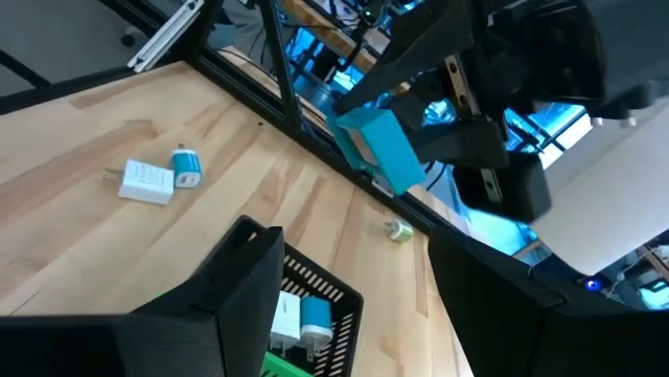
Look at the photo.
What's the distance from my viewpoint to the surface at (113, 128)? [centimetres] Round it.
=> That's 39 cm.
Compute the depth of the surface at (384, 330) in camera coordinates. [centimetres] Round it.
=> 42 cm.
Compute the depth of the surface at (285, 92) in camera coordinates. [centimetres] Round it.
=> Its depth is about 57 cm.
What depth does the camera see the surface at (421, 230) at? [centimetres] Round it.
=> Its depth is about 66 cm.
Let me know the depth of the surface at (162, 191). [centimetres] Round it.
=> 34 cm from the camera.
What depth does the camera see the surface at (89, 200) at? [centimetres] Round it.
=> Maybe 32 cm.
